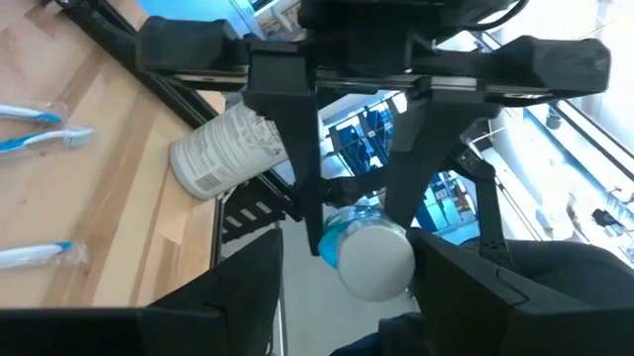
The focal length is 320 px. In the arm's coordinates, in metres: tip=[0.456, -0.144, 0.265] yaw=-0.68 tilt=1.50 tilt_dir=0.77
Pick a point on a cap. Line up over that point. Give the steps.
Cap: at (374, 262)
Where the gripper would land: (348, 236)
Gap right in the image ≈ 0.001 m
Gap up in the image ≈ -0.014 m
Image right, in the arm's axes = (cos(yaw), sin(yaw)) = (cos(-0.68), sin(-0.68)) = (0.778, -0.629)
Image up, in the arm's axes = (-sin(yaw), cos(yaw)) = (0.629, 0.778)
Move = gap right * image right + gap up * image up = 0.001 * (0.778, -0.629) + (-0.014) * (0.629, 0.778) = (-0.008, -0.012) m
Goal = tip + move = (0.456, -0.144) + (-0.008, -0.012) = (0.448, -0.156) m
Distance to move = sqrt((-0.008)^2 + (-0.012)^2) = 0.014 m
Lined up to begin with (within 0.02 m)? 0.014 < 0.02, so yes
